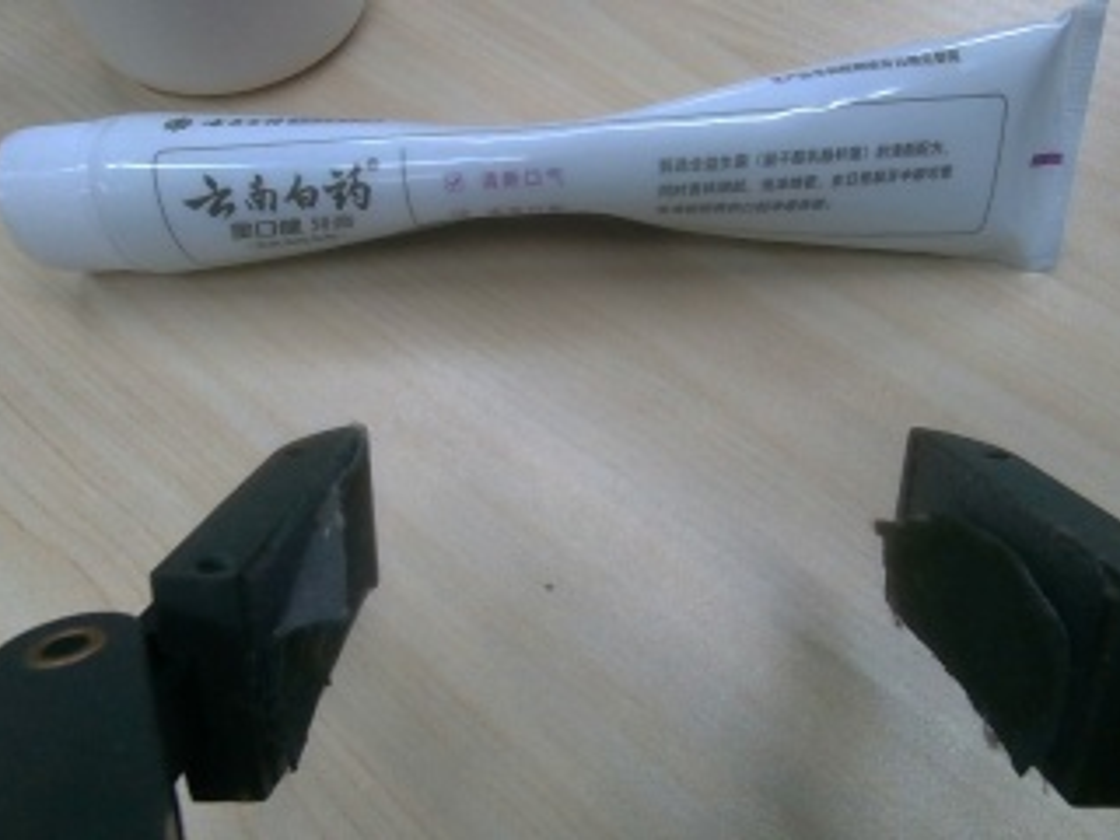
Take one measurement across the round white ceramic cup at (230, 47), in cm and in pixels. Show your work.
Actual size: about 5.3 cm
Edge pixels: (96, 47), (334, 47)
Size in pixels = 334 - 96 = 238 px
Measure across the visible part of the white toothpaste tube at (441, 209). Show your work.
Actual size: about 19.3 cm
Edge pixels: (38, 257), (1080, 133)
Size in pixels = sqrt((1080 - 38)^2 + (257 - 133)^2) = 1049 px
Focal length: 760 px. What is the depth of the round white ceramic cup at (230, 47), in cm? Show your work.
Depth = focal length * actual size / size in pixels = 760 * 5.3 / 238 = 16.9 cm
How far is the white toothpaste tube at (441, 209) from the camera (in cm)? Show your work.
Depth = focal length * actual size / size in pixels = 760 * 19.3 / 1049 = 14.0 cm
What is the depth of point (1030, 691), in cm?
7.0
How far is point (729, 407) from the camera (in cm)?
13.9
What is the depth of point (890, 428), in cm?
13.6
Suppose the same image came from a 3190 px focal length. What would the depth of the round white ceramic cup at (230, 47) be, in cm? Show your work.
Depth = focal length * actual size / size in pixels = 3190 * 5.3 / 238 = 71.0 cm
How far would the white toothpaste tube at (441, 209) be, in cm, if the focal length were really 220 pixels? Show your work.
Depth = focal length * actual size / size in pixels = 220 * 19.3 / 1049 = 4.0 cm
